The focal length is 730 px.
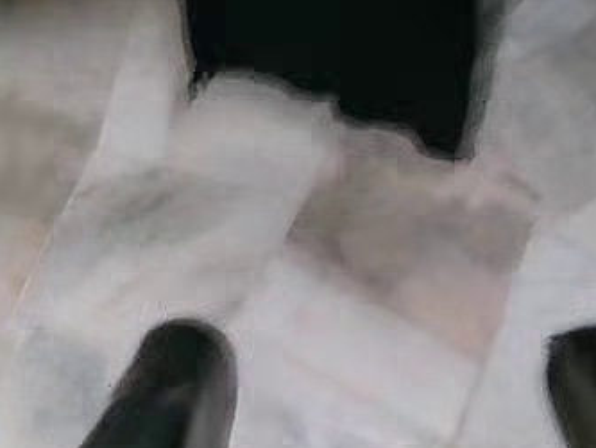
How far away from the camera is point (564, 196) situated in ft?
3.36

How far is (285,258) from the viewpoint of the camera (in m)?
0.98

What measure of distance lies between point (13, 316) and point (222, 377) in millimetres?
935

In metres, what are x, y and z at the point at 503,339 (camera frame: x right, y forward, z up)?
(0.252, 0.875, -0.143)

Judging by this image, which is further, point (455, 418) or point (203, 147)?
point (203, 147)

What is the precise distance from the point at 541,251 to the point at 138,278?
1.774 ft

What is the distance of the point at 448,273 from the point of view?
945mm

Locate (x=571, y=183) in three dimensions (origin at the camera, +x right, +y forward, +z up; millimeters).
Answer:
(390, 1039, 55)

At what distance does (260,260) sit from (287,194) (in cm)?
12.7

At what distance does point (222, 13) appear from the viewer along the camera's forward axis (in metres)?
0.90

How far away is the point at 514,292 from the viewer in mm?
919

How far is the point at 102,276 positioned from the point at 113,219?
10.5cm

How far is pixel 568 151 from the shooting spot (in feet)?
3.55

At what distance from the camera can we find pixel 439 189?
1.04 meters

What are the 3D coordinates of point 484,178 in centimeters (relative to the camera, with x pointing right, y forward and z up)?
(26.9, 105.6, 6.4)

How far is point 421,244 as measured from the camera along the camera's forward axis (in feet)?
3.21

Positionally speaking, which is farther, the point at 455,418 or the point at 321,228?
the point at 321,228

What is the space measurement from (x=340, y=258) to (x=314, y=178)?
159 mm

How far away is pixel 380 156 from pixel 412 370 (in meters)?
0.37

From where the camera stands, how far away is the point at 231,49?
933 mm
